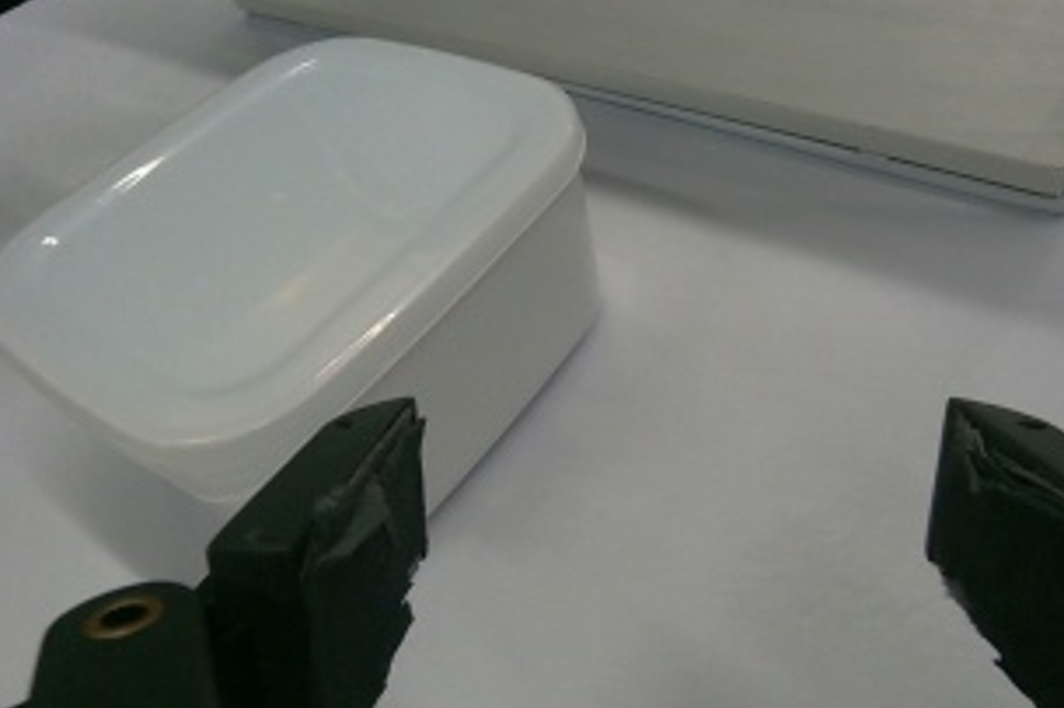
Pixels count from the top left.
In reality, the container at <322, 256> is 12.3 cm wide.
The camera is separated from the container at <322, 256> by 16.0 cm.
